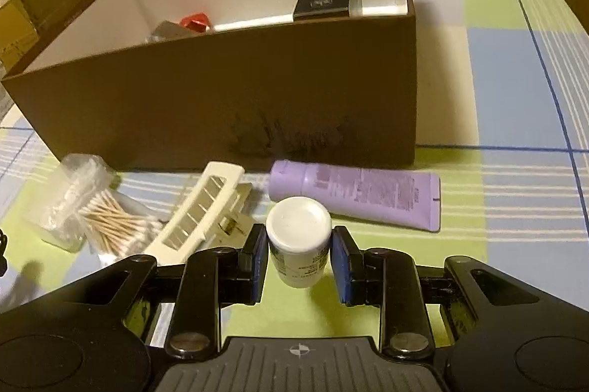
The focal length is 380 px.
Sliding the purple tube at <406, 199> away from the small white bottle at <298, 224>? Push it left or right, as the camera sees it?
Right.
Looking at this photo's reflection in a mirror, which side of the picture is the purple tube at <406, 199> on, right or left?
Left.
